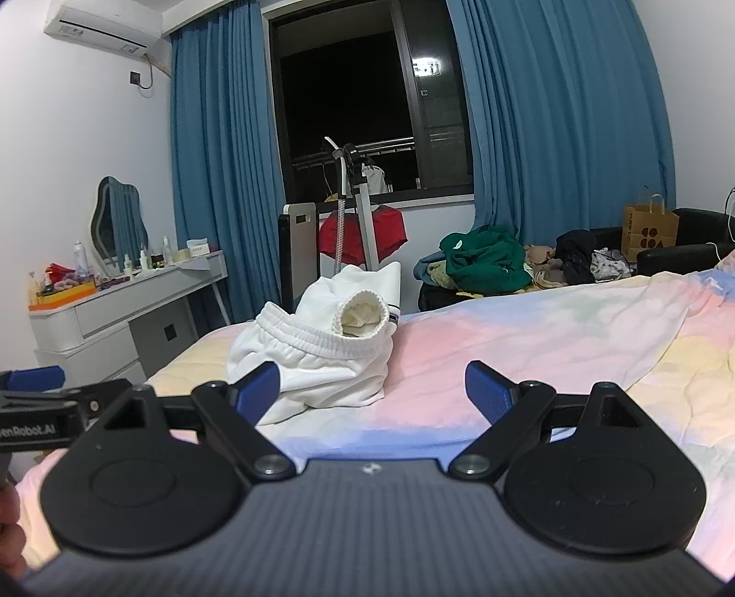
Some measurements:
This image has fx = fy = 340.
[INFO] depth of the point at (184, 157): 6.2 feet
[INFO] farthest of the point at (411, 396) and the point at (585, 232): The point at (585, 232)
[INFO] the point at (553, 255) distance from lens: 4.9 feet
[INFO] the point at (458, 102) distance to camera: 5.7 feet
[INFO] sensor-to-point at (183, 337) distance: 6.5 feet
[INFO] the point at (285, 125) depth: 6.6 feet
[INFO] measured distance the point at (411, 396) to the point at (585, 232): 4.3 feet
